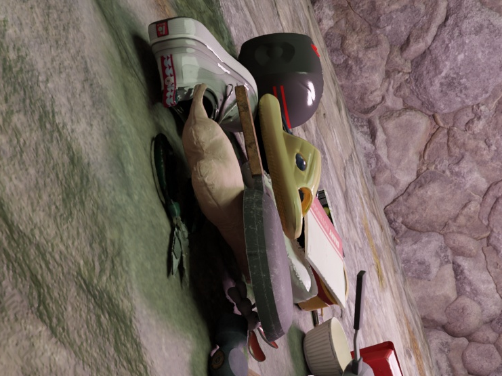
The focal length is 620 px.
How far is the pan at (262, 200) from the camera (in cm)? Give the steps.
Opposite edges: (236, 87), (283, 336)
Actual size parallel to the image plane ~ 33.5 cm
Size in pixels = sqrt((283 - 236)**2 + (336 - 87)**2) = 253 px
Distance from the camera = focal length * actual size / size in pixels = 620 * 33.5 / 253 = 82.1 cm
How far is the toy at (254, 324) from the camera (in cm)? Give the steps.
Opposite edges: (224, 280), (266, 359)
Actual size parallel to the image plane ~ 12.3 cm
Size in pixels = sqrt((266 - 224)**2 + (359 - 280)**2) = 89 px
Distance from the camera = focal length * actual size / size in pixels = 620 * 12.3 / 89 = 85.7 cm
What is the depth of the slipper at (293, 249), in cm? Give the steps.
Opposite edges: (247, 163), (304, 301)
Actual size parallel to the image plane ~ 24.1 cm
Size in pixels = sqrt((304 - 247)**2 + (301 - 163)**2) = 149 px
Distance from the camera = focal length * actual size / size in pixels = 620 * 24.1 / 149 = 100.3 cm
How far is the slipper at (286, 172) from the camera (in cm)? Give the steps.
Opposite edges: (264, 106), (297, 238)
Actual size parallel to the image plane ~ 24.7 cm
Size in pixels = sqrt((297 - 264)**2 + (238 - 106)**2) = 136 px
Distance from the camera = focal length * actual size / size in pixels = 620 * 24.7 / 136 = 112.6 cm
